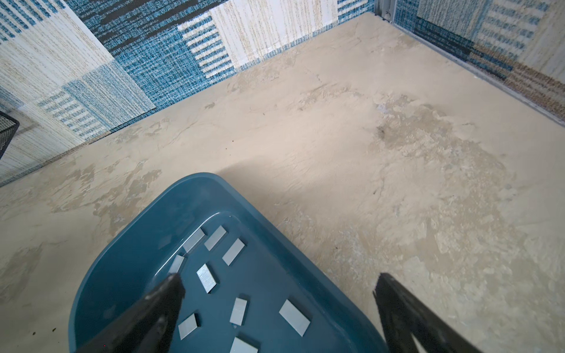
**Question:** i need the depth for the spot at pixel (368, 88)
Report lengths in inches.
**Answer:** 11.8 inches from the camera.

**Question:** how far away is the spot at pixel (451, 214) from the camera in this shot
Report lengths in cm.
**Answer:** That's 18.5 centimetres.

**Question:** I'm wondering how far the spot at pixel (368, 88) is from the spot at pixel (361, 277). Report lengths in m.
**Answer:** 0.249 metres

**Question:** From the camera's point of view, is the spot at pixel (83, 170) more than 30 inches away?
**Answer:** No

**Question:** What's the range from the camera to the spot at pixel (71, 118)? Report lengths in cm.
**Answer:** The camera is 45.2 centimetres from the spot at pixel (71, 118).

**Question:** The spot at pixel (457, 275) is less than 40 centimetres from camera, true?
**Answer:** Yes

